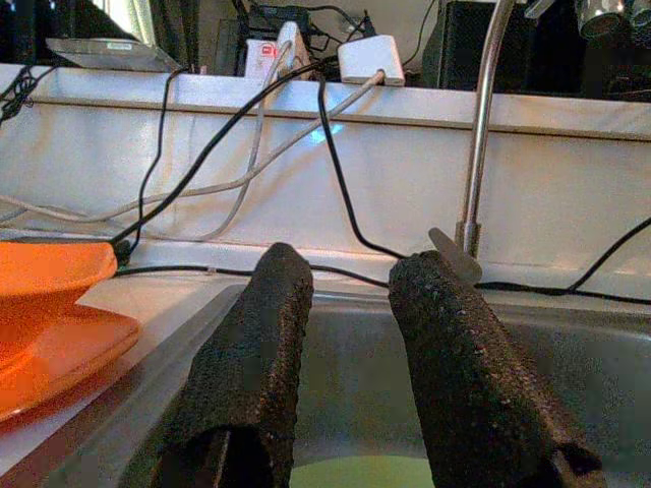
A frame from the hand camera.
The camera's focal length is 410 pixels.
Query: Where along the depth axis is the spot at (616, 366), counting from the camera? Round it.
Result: Roughly 40 centimetres.
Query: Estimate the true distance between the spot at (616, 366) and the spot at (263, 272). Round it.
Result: approx 45 centimetres
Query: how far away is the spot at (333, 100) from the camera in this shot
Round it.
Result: Approximately 46 centimetres.
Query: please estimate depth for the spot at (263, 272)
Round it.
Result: Its depth is about 9 centimetres.
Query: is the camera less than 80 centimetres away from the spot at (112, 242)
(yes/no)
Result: yes
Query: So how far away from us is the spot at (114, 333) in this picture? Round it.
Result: About 24 centimetres from the camera.
